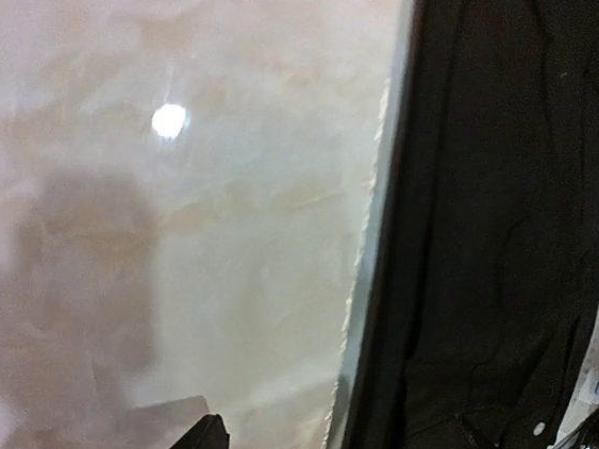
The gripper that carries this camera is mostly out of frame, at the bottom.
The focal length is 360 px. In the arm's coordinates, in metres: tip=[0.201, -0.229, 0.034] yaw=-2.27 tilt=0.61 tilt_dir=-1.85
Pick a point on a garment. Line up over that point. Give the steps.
Garment: pixel (505, 213)
Going straight down, the gripper lands at: (283, 386)
Error right in the picture ≈ 0.110 m
Error up in the picture ≈ 0.056 m
Picture right, in the arm's axes = (cos(yaw), sin(yaw)) = (cos(-2.27), sin(-2.27)) = (-0.644, -0.765)
Picture up, in the arm's axes = (-sin(yaw), cos(yaw)) = (0.765, -0.644)
Move = error right × picture right + error up × picture up = 0.110 × (-0.644, -0.765) + 0.056 × (0.765, -0.644) = (-0.028, -0.120) m
Goal = tip + move = (0.201, -0.229) + (-0.028, -0.120) = (0.173, -0.349) m
Distance to move = √((-0.028)² + (-0.120)²) = 0.123 m
Lined up to begin with (within 0.02 m)? 0.123 ≥ 0.02, so no
